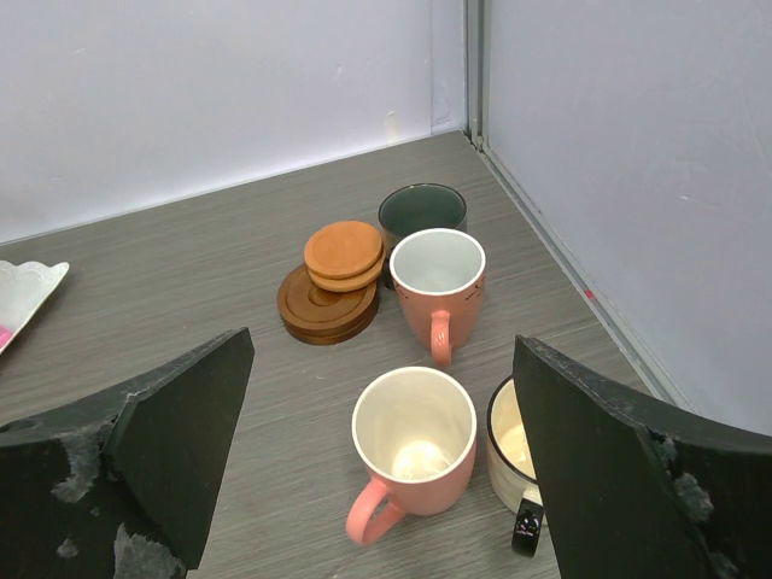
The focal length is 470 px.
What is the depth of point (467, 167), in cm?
67.7
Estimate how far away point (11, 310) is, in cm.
56.4
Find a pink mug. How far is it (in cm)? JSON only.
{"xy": [414, 421], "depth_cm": 36.1}
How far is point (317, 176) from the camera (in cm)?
70.9
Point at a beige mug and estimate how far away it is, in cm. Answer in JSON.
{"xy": [510, 465], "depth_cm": 30.6}
